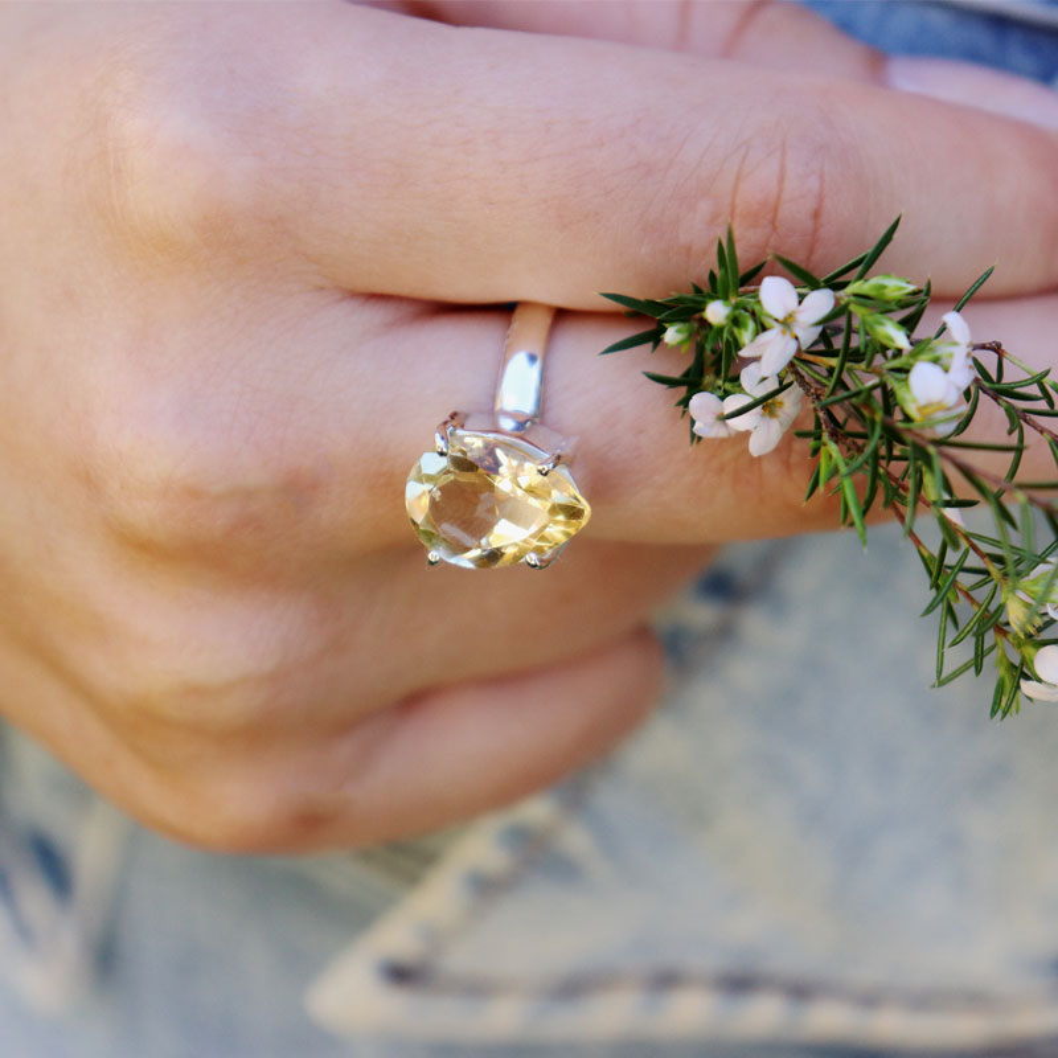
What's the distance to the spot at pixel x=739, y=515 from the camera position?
Maybe 0.146 m.
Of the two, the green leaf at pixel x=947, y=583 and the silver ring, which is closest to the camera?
The green leaf is closest.
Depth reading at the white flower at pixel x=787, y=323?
The depth is 0.120 m.
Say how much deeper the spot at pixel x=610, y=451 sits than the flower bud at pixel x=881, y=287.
Just about 0.025 m.
